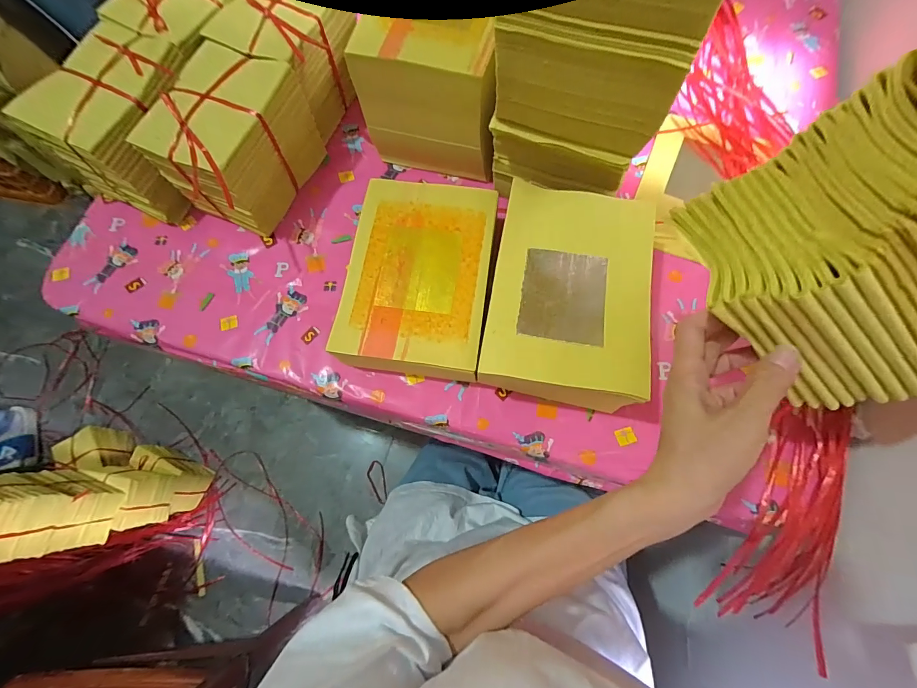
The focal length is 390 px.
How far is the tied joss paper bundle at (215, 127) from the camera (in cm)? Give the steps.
Opposite edges: (162, 93), (294, 199)
True span ≈ 21.5 cm
Span in pixels = √((294 − 162)² + (199 − 93)²) = 169 px
Depth = focal length × true span ÷ span in pixels = 390 × 21.5 ÷ 169 = 49.6 cm
